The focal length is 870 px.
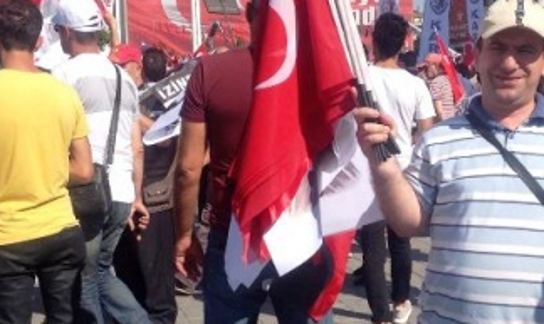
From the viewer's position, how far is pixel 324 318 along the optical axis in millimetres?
3107

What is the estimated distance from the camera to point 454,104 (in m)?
9.39

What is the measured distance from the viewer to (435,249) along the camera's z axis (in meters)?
2.52

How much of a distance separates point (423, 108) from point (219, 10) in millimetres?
3929

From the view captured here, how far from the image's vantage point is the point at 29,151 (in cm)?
372

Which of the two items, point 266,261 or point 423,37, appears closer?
point 266,261

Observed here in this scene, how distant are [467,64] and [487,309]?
41.0 ft

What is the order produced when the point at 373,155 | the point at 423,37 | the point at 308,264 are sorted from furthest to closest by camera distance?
the point at 423,37, the point at 308,264, the point at 373,155

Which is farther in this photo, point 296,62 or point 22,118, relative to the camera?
point 22,118

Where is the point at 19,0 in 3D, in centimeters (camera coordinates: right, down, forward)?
(-104, -67, 378)

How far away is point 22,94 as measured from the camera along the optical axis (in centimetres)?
369

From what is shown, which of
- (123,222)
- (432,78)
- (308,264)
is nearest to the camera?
(308,264)

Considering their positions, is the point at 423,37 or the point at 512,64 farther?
the point at 423,37

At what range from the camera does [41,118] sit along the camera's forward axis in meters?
3.73

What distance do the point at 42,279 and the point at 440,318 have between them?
2048 mm

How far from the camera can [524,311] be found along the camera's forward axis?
2381mm

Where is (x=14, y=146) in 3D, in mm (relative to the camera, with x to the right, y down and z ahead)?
(-1040, -62, 3697)

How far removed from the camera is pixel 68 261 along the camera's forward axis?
154 inches

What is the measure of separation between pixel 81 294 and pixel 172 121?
3.13 feet

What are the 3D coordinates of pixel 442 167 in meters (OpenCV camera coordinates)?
(0.49, 0.01, 2.46)

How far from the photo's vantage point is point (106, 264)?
4.99m

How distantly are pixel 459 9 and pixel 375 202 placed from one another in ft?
39.5

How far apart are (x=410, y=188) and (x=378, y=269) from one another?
10.1 feet
